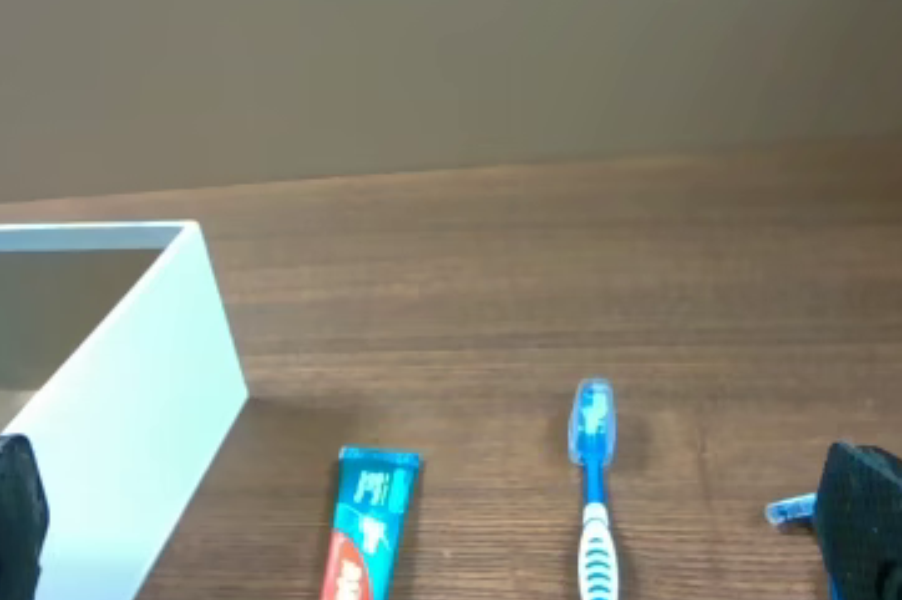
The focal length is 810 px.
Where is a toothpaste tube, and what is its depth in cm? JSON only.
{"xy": [377, 471], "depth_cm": 33.6}
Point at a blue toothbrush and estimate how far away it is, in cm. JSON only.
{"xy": [594, 397], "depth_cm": 34.4}
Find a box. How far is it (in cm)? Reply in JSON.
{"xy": [73, 309], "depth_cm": 38.6}
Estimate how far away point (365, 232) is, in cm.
55.2
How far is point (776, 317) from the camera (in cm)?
41.5
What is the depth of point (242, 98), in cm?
62.0
